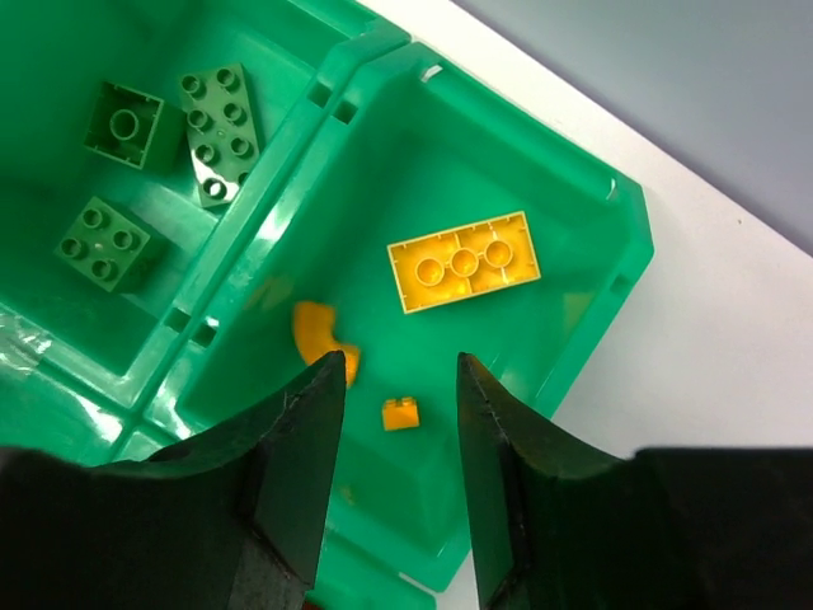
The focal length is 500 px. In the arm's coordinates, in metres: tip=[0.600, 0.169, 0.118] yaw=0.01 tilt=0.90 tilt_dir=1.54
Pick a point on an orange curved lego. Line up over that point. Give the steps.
Orange curved lego: at (314, 318)
Spot straight below the gripper: (396, 345)
Gap right in the picture: about -0.039 m
Gap up in the picture: about 0.013 m
Picture right, in the arm's axes = (cos(yaw), sin(yaw)) = (cos(0.01), sin(0.01)) = (1.000, 0.010)
Picture up, in the arm's axes = (-sin(yaw), cos(yaw)) = (-0.010, 1.000)
Move = gap right * picture right + gap up * picture up = -0.039 * (1.000, 0.010) + 0.013 * (-0.010, 1.000) = (-0.039, 0.013) m
Target = tip + move = (0.600, 0.169) + (-0.039, 0.013) = (0.561, 0.182) m
Distance to move = sqrt((-0.039)^2 + 0.013^2) = 0.041 m
Lined up before moving (within 0.02 m)? 0.041 >= 0.02, so no
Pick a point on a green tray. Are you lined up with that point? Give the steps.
Green tray: at (238, 270)
Spot straight below the gripper: (396, 345)
Gap right in the picture: about -0.054 m
Gap up in the picture: about 0.030 m
Picture right, in the arm's axes = (cos(yaw), sin(yaw)) = (cos(0.01), sin(0.01)) = (1.000, 0.010)
Picture up, in the arm's axes = (-sin(yaw), cos(yaw)) = (-0.010, 1.000)
Move = gap right * picture right + gap up * picture up = -0.054 * (1.000, 0.010) + 0.030 * (-0.010, 1.000) = (-0.054, 0.029) m
Target = tip + move = (0.600, 0.169) + (-0.054, 0.029) = (0.546, 0.198) m
Distance to move = sqrt((-0.054)^2 + 0.029^2) = 0.061 m
Lined up (within 0.02 m)? 0.061 >= 0.02, so no
